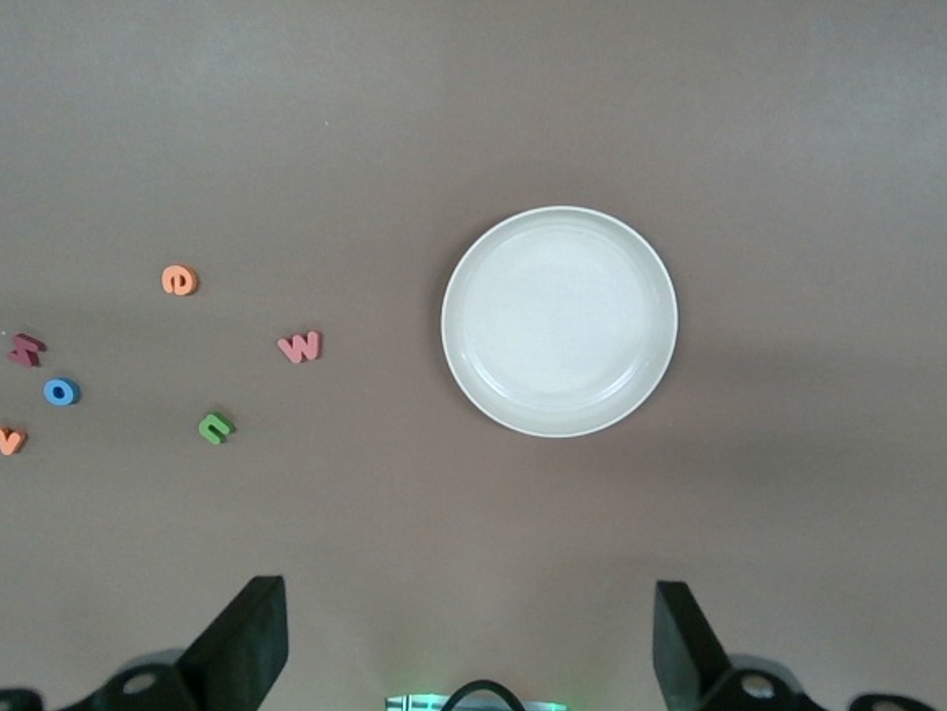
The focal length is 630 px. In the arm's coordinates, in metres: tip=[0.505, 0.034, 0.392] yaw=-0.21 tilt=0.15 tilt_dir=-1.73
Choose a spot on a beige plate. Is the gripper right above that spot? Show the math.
Beige plate: pixel (559, 321)
Going straight down, the gripper lands at: (496, 319)
Offset right in the picture ≈ 0.055 m
Offset up in the picture ≈ -0.003 m
Picture right, in the arm's axes = (cos(yaw), sin(yaw)) = (cos(-0.21), sin(-0.21)) = (0.978, -0.208)
Picture up, in the arm's axes = (-sin(yaw), cos(yaw)) = (0.208, 0.978)
Move = offset right × picture right + offset up × picture up = 0.055 × (0.978, -0.208) + (-0.003) × (0.208, 0.978) = (0.053, -0.014) m
New position = tip + move = (0.505, 0.034) + (0.053, -0.014) = (0.558, 0.020) m
Distance to move = √(0.053² + (-0.014)²) = 0.055 m
Lined up (within 0.02 m)? 0.055 ≥ 0.02, so no
